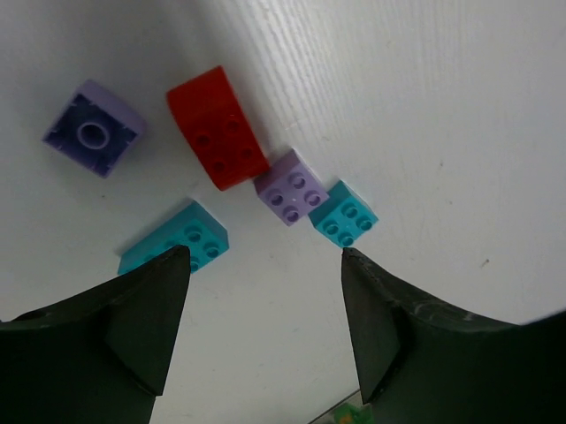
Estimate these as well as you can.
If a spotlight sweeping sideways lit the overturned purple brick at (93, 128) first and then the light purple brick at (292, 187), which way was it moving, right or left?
right
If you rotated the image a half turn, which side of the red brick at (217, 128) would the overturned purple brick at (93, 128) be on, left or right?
right
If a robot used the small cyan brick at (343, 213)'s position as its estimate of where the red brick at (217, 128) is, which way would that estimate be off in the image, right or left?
right
